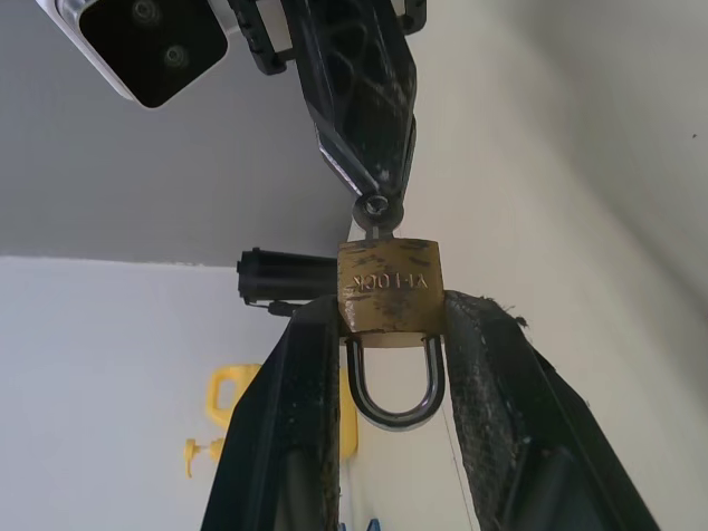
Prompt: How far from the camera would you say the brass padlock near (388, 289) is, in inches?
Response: About 3.8 in.

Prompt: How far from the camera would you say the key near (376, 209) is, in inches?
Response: About 4.1 in.

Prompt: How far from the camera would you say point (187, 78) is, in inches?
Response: About 5.9 in.

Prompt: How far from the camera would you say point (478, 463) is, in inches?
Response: About 2.8 in.

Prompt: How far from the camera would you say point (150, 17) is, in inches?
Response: About 5.4 in.

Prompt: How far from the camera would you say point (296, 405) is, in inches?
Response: About 2.5 in.

